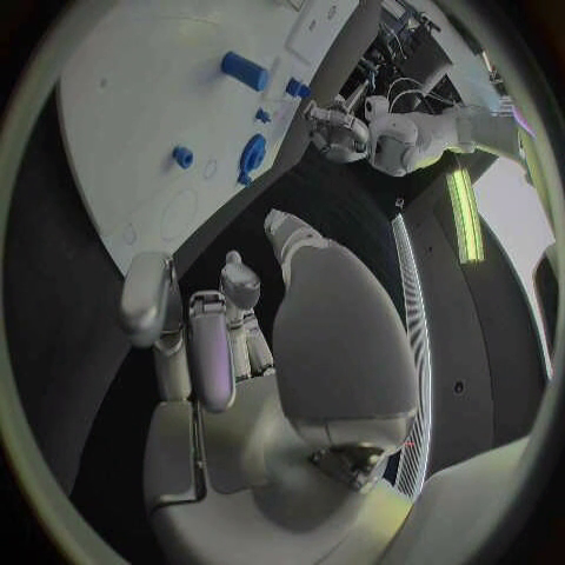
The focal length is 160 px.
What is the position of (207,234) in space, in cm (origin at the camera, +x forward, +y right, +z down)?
(32.7, -15.4, -8.4)

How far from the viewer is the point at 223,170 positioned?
0.211 m

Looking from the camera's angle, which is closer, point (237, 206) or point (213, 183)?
point (213, 183)

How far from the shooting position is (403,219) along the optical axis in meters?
2.105

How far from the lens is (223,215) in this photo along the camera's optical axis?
34.6 cm

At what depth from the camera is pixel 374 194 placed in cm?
218.8

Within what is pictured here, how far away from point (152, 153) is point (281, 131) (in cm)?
31.2

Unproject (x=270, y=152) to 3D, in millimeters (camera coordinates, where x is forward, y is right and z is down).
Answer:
(332, -18, -248)

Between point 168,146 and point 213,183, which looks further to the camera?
point 213,183

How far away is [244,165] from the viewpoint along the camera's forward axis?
23.9 centimetres

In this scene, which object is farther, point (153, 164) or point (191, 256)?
point (191, 256)

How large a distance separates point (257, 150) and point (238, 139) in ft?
0.175

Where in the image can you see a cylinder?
(245, 71)

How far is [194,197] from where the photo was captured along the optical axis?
187 mm

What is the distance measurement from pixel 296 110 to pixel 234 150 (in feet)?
0.659

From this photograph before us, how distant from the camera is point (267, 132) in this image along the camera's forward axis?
0.827ft

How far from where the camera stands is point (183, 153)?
3.92 inches
